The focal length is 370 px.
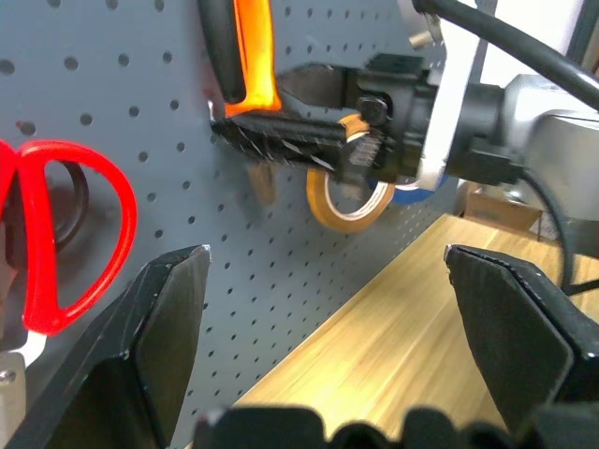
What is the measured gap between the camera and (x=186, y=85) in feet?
0.678

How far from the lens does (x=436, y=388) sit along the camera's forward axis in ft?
1.169

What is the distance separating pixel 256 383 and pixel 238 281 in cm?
13.1

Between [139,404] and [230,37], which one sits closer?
[139,404]

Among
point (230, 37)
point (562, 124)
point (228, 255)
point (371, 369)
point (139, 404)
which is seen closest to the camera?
point (139, 404)

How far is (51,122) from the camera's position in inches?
6.42

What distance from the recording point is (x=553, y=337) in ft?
0.210

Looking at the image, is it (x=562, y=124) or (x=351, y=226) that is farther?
(x=351, y=226)

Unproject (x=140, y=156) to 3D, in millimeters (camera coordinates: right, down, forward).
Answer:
(-86, -38, 199)

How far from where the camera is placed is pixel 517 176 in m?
0.169

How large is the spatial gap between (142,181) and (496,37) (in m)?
0.180

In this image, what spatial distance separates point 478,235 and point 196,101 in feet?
1.705

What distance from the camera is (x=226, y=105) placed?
207 mm

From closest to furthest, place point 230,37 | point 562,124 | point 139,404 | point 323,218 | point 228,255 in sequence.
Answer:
point 139,404
point 562,124
point 230,37
point 228,255
point 323,218

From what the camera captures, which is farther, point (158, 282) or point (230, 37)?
point (230, 37)

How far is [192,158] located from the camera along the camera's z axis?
0.224 metres

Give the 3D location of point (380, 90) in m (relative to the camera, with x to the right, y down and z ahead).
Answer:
(0.038, -0.064, 0.173)

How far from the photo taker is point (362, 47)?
32.0 cm

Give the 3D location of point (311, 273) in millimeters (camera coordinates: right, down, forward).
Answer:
(12, 48, 375)

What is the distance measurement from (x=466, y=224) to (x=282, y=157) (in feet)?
1.716

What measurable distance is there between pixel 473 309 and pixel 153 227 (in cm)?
18.3

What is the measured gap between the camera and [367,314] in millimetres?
441

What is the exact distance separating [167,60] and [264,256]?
16.7cm
